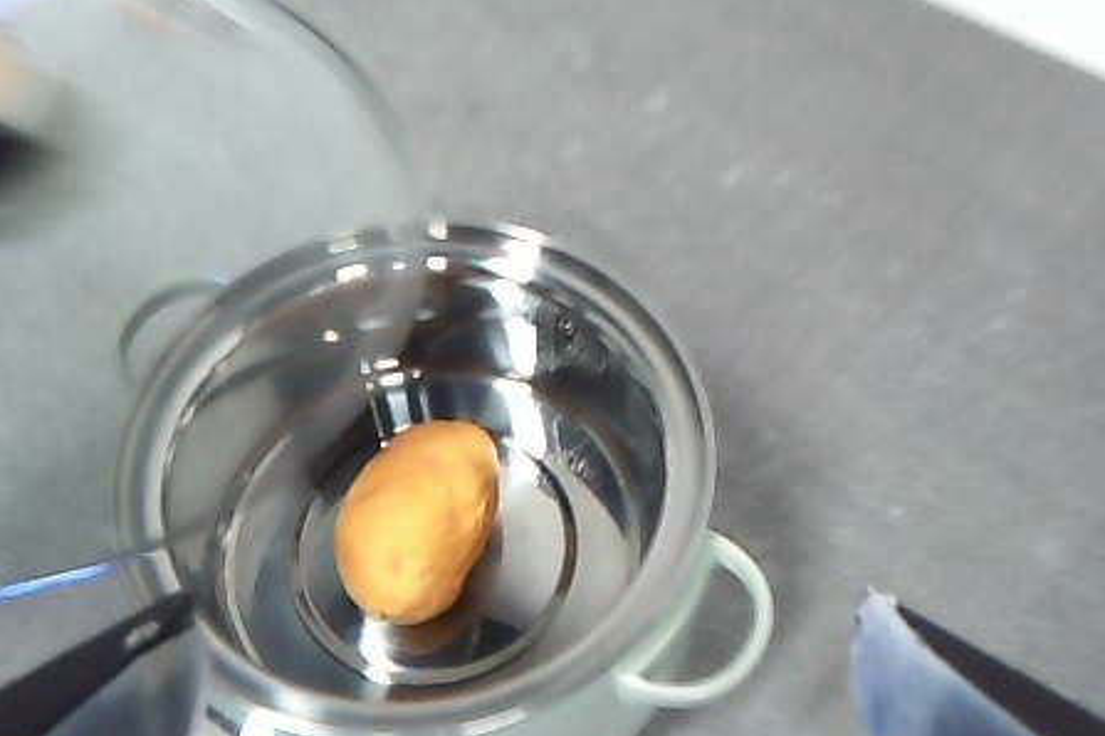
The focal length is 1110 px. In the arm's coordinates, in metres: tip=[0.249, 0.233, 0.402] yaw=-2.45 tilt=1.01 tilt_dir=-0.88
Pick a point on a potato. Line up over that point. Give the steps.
Potato: at (416, 522)
Where the gripper would land: below the picture
Gap right in the picture ≈ -0.041 m
Gap up in the picture ≈ 0.175 m
Picture right, in the arm's axes = (cos(yaw), sin(yaw)) = (cos(-2.45), sin(-2.45)) = (-0.770, -0.638)
Picture up, in the arm's axes = (-sin(yaw), cos(yaw)) = (0.638, -0.770)
Move = gap right * picture right + gap up * picture up = -0.041 * (-0.770, -0.638) + 0.175 * (0.638, -0.770) = (0.143, -0.109) m
New position = tip + move = (0.249, 0.233) + (0.143, -0.109) = (0.392, 0.124) m
Length of the move = sqrt(0.143^2 + (-0.109)^2) = 0.180 m
Lined up to begin with (within 0.02 m)? 0.180 >= 0.02, so no
